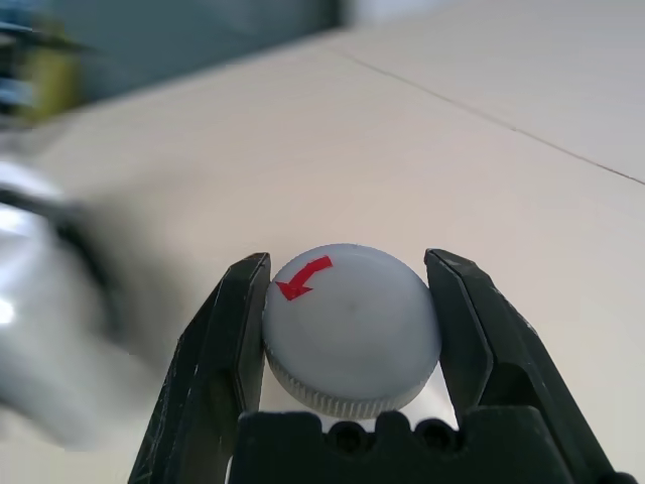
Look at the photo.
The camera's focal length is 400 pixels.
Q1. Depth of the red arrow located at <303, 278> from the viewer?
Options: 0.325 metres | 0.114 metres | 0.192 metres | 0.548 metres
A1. 0.114 metres

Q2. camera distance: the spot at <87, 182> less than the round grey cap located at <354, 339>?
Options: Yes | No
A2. No

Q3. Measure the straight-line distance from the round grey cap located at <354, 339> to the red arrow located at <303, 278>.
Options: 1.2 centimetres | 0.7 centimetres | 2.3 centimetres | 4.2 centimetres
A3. 2.3 centimetres

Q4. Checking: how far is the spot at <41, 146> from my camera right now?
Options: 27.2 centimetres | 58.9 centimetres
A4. 58.9 centimetres

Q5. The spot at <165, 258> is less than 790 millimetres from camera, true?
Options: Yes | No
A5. Yes

